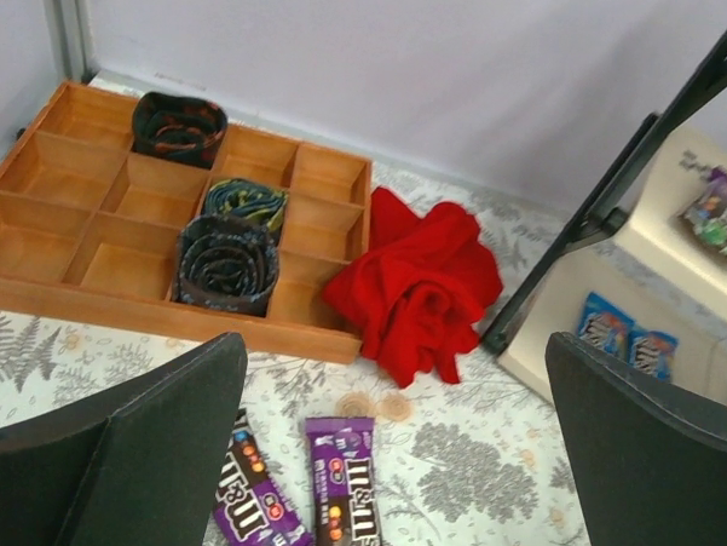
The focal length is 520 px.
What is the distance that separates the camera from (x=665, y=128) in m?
0.403

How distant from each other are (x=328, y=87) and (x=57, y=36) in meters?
0.323

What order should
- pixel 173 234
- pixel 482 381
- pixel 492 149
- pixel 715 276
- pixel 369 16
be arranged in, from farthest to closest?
pixel 492 149, pixel 369 16, pixel 482 381, pixel 173 234, pixel 715 276

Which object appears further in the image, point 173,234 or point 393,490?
point 173,234

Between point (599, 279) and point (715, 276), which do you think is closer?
point (715, 276)

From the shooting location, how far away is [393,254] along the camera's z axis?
498 mm

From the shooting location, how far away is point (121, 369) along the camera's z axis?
0.457 m

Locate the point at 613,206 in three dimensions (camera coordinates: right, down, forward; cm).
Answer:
(20.4, -5.4, 40.6)

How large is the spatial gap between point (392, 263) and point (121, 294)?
0.230 m

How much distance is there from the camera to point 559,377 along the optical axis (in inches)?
5.26

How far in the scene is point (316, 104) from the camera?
700mm

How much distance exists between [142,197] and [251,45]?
0.778 ft

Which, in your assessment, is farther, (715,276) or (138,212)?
(138,212)

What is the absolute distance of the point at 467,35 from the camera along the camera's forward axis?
60.6cm

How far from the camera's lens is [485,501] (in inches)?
18.37

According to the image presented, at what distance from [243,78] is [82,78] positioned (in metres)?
0.202

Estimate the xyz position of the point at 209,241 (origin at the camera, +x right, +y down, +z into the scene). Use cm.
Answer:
(-14.0, -2.9, 49.2)

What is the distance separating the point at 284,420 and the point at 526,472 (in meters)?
0.239

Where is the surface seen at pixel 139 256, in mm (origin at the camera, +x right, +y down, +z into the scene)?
(-216, -16, 523)

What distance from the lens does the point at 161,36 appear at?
65.7cm

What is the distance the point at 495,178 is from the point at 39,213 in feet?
1.838

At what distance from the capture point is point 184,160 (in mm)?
552

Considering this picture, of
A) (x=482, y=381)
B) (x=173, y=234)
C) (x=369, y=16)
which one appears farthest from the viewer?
(x=369, y=16)
